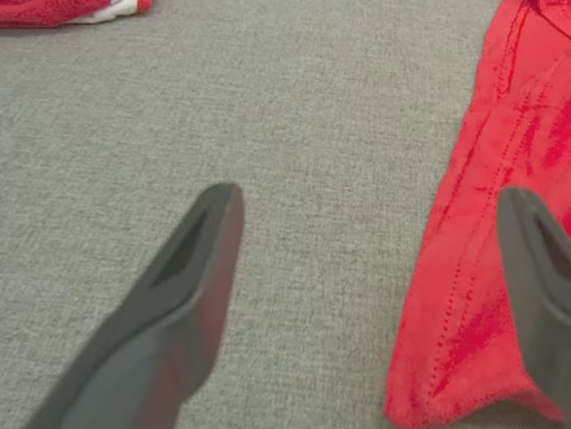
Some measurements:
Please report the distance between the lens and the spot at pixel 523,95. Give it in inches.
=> 10.1 inches
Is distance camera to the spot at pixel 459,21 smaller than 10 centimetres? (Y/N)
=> N
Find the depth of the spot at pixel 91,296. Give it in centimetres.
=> 20.5 centimetres
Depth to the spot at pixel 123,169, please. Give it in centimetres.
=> 24.5 centimetres
